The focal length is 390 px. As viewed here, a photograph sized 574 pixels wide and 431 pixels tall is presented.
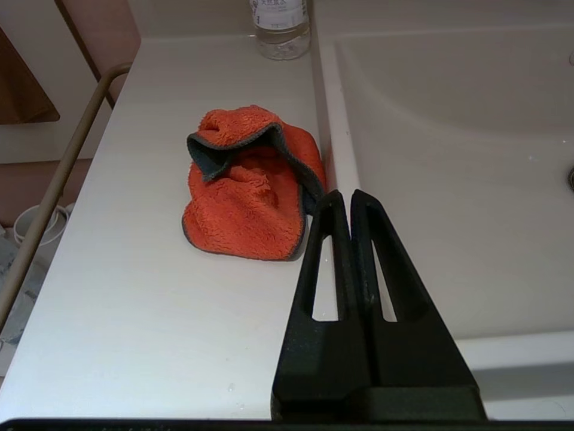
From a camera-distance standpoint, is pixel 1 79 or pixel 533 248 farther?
pixel 1 79

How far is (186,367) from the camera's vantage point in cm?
24.8

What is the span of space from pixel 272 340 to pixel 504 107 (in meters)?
0.37

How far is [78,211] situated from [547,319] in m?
0.40

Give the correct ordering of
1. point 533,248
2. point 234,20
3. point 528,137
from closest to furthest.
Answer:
1. point 533,248
2. point 528,137
3. point 234,20

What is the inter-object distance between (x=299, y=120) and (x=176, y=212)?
6.25 inches

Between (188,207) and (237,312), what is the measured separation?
93 millimetres

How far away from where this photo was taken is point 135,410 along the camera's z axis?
233 mm

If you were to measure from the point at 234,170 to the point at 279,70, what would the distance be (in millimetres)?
214

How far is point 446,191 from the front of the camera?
15.32 inches

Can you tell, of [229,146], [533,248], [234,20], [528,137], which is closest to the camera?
[229,146]

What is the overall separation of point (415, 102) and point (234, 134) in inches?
9.52

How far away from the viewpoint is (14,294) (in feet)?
1.08

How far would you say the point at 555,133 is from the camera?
0.44 m

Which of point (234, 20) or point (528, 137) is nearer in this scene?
point (528, 137)

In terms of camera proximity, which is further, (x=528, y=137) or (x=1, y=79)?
(x=1, y=79)

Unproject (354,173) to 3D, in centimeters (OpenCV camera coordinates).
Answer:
(4.6, -2.9, 26.7)

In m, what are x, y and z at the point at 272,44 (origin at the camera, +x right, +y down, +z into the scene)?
(-0.017, -0.200, 0.459)

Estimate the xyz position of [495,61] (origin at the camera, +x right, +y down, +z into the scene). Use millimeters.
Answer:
(221, -164, 400)

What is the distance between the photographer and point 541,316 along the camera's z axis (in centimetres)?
30.5

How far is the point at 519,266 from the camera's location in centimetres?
33.6

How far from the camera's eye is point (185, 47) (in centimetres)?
50.3

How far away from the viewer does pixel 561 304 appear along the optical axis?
0.31 m
